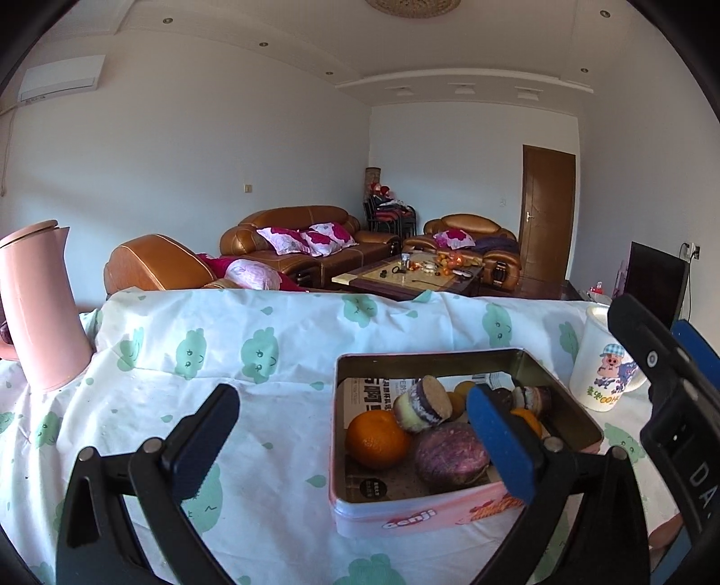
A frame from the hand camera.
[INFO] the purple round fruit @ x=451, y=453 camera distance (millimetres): 142
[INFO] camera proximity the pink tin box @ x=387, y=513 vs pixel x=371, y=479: pink tin box @ x=387, y=513
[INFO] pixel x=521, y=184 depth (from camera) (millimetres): 3319
